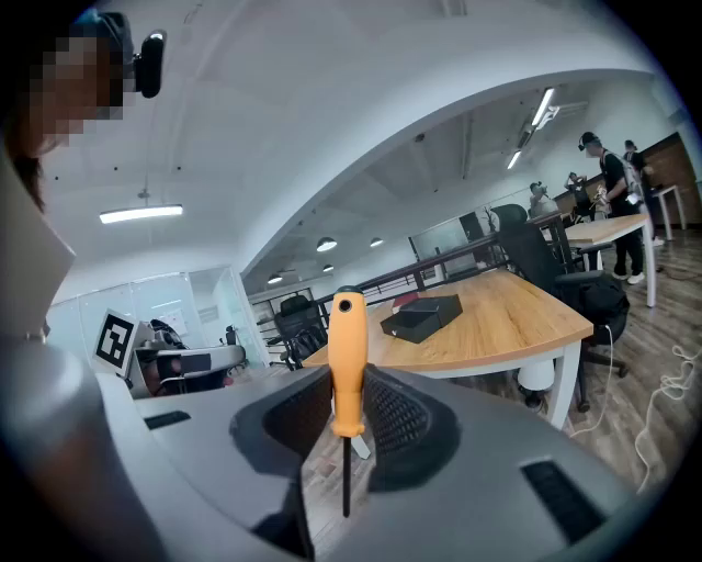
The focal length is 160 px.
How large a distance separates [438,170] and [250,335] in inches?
255.26

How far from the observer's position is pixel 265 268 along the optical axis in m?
5.423

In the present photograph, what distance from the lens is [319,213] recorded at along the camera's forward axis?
4389 mm

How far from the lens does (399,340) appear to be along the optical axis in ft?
1.984

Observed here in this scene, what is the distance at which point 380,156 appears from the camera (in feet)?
4.804

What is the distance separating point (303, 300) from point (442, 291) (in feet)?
4.674

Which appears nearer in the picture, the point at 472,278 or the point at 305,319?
the point at 472,278

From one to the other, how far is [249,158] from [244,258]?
1.948m

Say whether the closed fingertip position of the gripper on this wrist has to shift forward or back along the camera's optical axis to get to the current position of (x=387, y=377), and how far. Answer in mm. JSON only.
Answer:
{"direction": "back", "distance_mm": 19}

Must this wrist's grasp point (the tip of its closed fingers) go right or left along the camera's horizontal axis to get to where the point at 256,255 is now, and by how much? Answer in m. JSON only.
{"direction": "left", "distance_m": 1.734}

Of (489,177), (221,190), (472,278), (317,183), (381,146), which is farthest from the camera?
(489,177)

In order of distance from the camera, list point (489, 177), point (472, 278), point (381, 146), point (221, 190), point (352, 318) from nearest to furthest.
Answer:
point (352, 318), point (472, 278), point (381, 146), point (221, 190), point (489, 177)

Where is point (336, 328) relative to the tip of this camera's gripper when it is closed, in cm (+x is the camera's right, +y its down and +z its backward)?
(-0.2, -2.3, -0.5)

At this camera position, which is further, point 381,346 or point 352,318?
point 381,346

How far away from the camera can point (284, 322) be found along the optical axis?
1.730 metres

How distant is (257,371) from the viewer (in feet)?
10.878

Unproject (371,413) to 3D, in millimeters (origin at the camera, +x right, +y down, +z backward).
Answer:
(14, 82, -91)

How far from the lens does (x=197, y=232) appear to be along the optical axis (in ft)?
8.495

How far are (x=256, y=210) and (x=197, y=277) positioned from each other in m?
1.937

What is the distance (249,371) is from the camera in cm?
347.3

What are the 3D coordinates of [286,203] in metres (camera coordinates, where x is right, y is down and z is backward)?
(-0.894, -1.162, -2.139)

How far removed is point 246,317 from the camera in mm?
3171

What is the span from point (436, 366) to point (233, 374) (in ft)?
16.196

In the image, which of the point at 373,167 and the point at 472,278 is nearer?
the point at 472,278

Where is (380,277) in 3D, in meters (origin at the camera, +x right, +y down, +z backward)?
(0.304, -0.084, -1.654)

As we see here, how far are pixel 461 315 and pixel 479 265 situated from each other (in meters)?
5.883

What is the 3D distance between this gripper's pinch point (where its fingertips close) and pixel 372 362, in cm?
47.2
